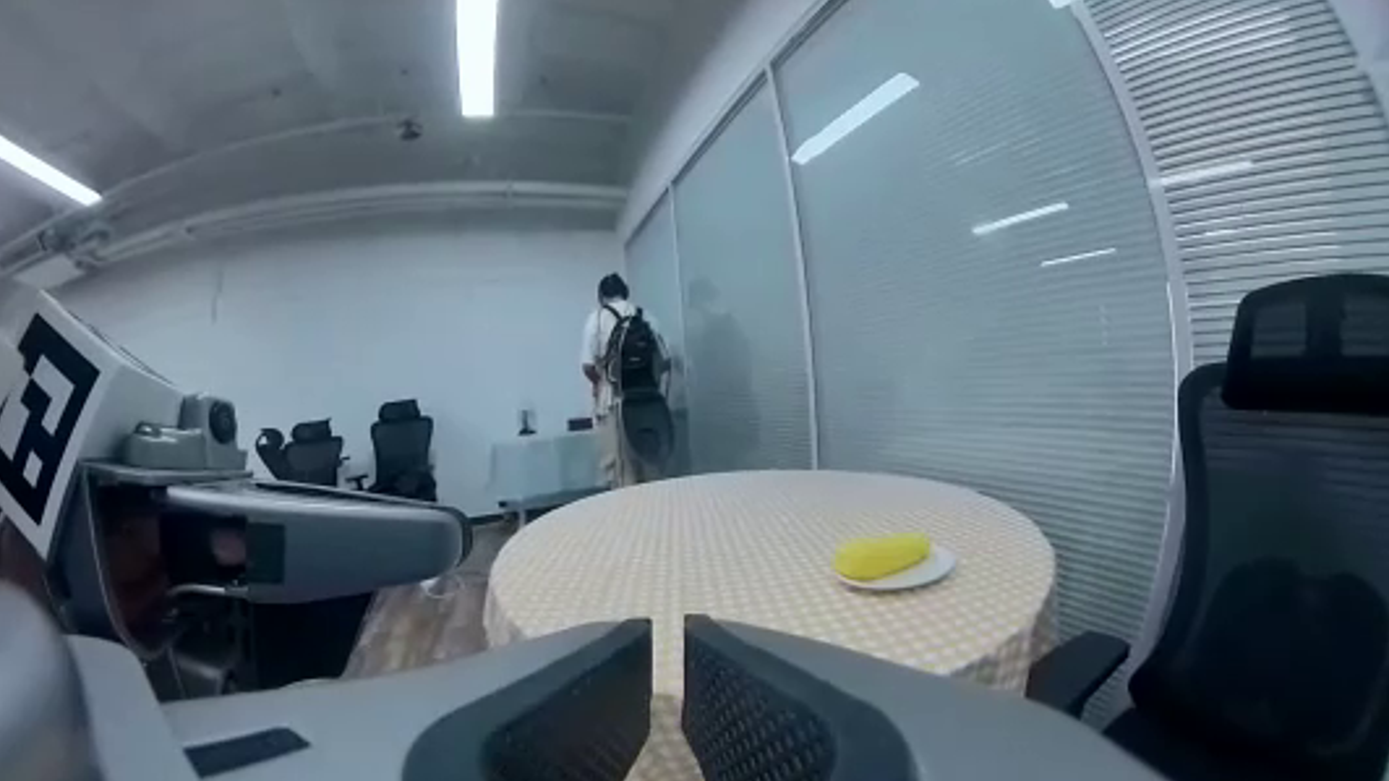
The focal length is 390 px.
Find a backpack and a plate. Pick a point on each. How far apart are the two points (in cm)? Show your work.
Backpack: pixel (630, 351), depth ≈ 216.4 cm
Plate: pixel (943, 560), depth ≈ 45.5 cm
Gap in the image plane ≈ 82.6 cm
Depth gap = 216.4 - 45.5 = 170.9 cm
Distance = sqrt(gap in the image plane^2 + depth gap^2) = sqrt(82.6^2 + 170.9^2) = 189.8 cm
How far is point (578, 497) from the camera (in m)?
2.868
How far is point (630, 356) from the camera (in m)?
2.172
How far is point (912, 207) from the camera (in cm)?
90.7
